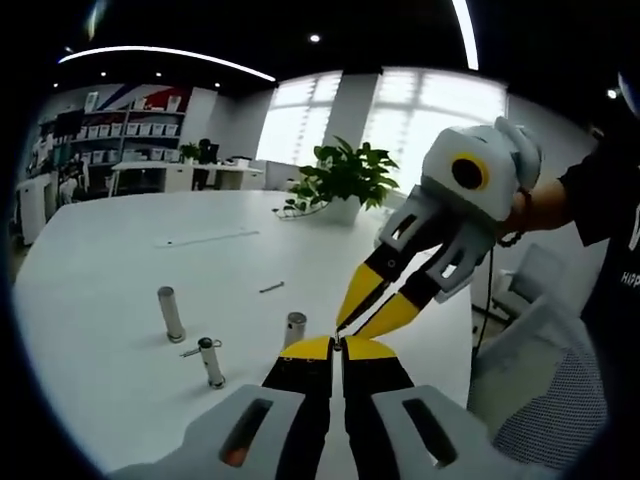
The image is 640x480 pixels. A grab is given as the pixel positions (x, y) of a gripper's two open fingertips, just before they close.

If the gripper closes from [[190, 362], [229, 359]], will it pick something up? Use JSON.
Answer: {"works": true}

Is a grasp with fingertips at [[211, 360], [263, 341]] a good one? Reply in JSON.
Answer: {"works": false, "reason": "finger_hits_object"}

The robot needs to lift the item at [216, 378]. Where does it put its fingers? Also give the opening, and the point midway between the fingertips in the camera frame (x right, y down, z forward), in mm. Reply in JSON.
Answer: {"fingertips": [[183, 369], [237, 357]], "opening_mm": 54, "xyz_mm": [-107, 105, 140]}

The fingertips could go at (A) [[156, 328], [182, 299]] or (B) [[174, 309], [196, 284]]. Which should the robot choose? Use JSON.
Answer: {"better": "A", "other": "finger_hits_object"}

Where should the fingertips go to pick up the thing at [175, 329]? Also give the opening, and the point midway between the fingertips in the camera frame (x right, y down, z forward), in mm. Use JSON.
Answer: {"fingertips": [[153, 315], [186, 309]], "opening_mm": 43, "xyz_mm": [-176, 75, 171]}

